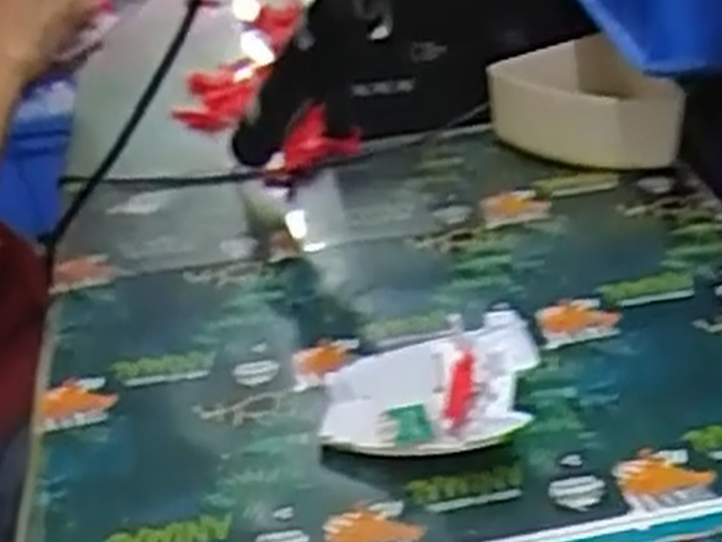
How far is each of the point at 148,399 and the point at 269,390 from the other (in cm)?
6.8

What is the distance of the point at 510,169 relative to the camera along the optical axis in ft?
2.661

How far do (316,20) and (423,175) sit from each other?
0.599ft

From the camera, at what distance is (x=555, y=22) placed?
81.6cm

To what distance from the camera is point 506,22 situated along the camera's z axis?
82.3 cm

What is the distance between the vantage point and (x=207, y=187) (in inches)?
32.90

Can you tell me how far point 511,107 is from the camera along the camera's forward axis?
2.653 ft

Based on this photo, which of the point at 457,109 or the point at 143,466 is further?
the point at 457,109

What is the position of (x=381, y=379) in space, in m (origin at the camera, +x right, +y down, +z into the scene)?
(0.011, 0.058, 0.601)

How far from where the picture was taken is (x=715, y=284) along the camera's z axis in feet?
2.222

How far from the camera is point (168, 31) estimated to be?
1127mm

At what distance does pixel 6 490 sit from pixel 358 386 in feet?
1.147

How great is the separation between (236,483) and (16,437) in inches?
10.85

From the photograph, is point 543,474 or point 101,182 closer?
point 543,474

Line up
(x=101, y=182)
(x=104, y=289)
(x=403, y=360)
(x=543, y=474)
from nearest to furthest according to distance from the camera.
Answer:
1. (x=543, y=474)
2. (x=403, y=360)
3. (x=104, y=289)
4. (x=101, y=182)

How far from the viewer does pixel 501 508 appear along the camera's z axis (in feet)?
1.767

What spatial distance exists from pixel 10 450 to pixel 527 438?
0.406m

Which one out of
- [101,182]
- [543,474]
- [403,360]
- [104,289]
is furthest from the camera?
[101,182]

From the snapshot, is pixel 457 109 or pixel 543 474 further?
pixel 457 109

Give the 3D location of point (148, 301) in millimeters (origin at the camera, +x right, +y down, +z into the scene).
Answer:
(-131, 20, 715)

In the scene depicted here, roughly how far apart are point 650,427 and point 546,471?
6.3cm

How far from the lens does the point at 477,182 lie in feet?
2.627

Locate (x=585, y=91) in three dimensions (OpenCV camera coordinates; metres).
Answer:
(0.153, -0.121, 0.780)
